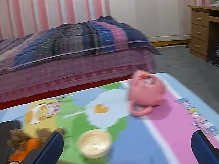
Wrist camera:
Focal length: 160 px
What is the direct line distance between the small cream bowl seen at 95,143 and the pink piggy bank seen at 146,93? 6 inches
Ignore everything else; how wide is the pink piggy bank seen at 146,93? 3 inches
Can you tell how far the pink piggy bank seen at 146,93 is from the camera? 13 inches
